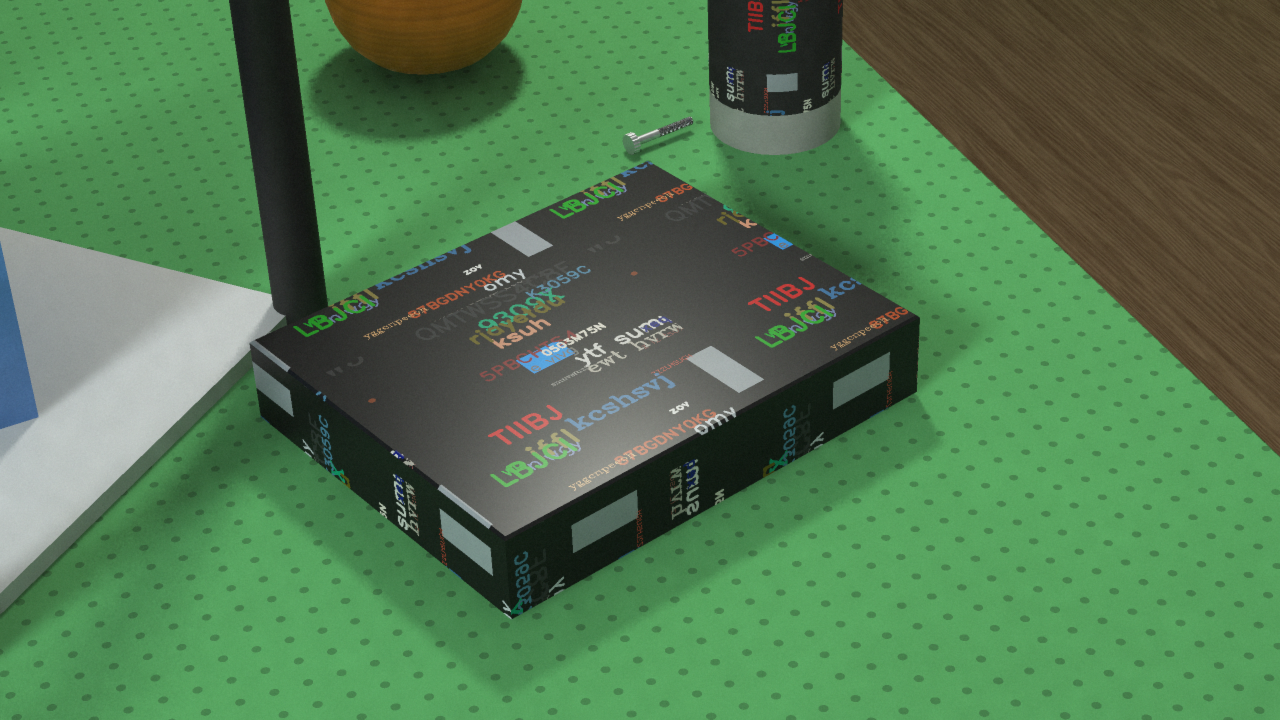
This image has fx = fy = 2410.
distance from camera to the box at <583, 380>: 25.9 in
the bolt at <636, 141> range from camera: 31.8 in
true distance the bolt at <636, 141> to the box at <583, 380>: 6.7 in
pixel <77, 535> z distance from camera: 25.7 in
